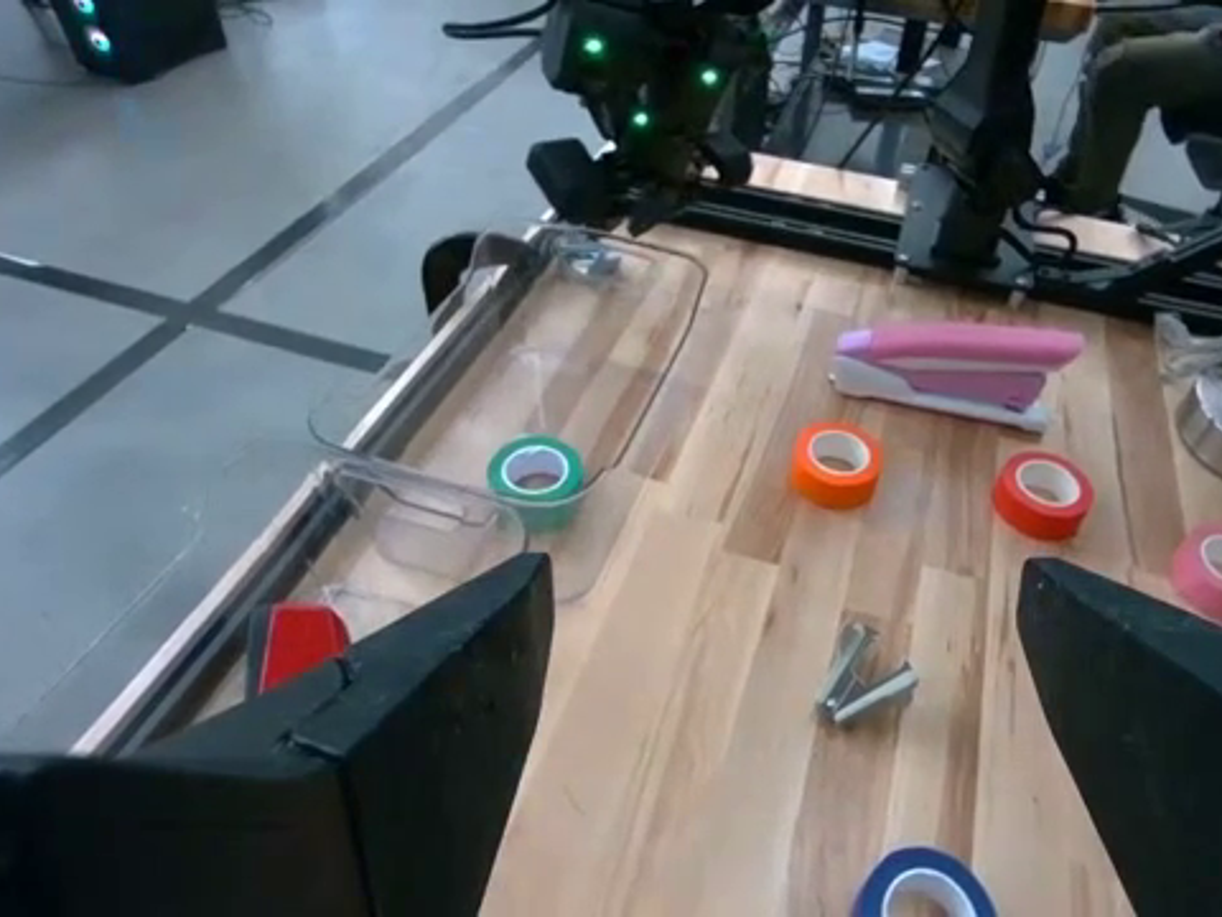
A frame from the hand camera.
The width across the green tape roll seen at 538,472 works out to 6.6cm.
